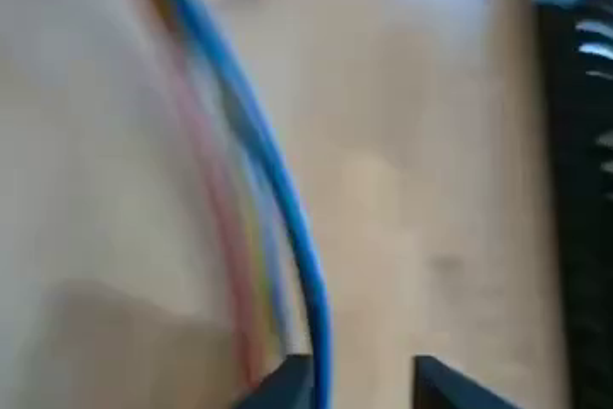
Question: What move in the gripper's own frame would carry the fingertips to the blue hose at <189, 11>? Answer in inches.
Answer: 1.6 inches to the left; 2.8 inches up; 2.2 inches forward.

